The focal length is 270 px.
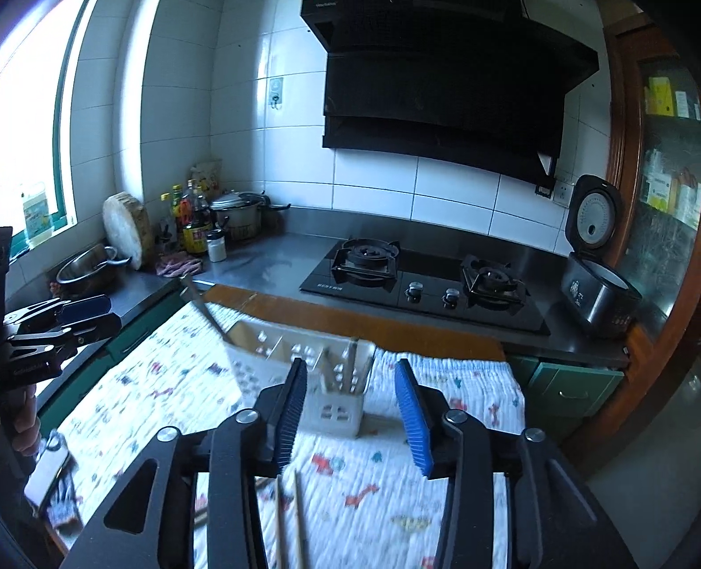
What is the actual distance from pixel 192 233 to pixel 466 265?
996 millimetres

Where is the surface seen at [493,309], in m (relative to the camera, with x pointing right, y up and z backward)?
(0.424, -0.072, -0.733)

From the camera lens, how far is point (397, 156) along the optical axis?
965 millimetres

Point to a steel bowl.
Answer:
(83, 271)

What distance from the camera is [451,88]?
0.713m

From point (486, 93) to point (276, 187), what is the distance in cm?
94.5

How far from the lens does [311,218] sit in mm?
1142

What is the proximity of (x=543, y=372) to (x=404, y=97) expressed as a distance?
96.5 centimetres

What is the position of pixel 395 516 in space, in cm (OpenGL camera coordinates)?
(5.7, -28.6, -24.5)

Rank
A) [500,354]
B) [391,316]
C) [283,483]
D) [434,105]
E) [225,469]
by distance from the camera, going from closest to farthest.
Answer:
[225,469] < [283,483] < [500,354] < [391,316] < [434,105]

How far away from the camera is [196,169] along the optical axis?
3.365ft

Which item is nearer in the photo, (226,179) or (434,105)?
(434,105)

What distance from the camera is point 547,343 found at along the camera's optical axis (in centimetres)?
59.9

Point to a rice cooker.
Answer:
[597,284]

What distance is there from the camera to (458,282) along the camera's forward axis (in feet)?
2.860

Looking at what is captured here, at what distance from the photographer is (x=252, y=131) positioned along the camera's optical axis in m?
1.036

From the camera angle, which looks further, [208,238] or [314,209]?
[314,209]

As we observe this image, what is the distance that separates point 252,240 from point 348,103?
66.9 cm

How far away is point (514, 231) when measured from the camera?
0.963 m
